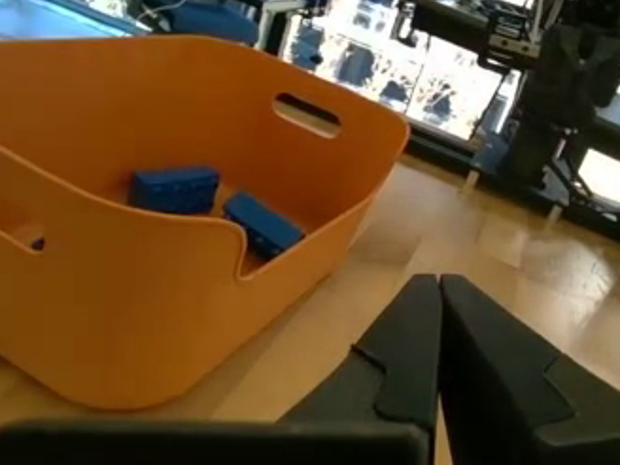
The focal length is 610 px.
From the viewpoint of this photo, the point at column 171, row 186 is 45.3 cm away.
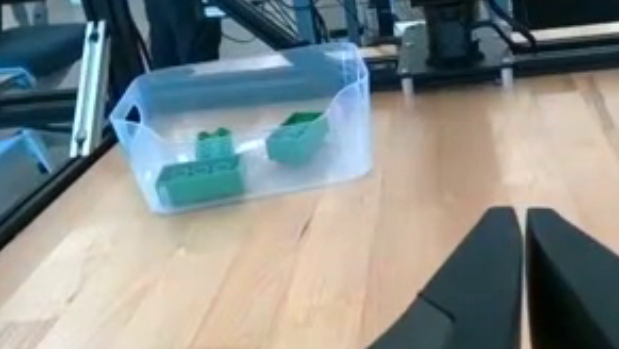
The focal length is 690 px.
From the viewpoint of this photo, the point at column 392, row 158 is 56.4 cm away.
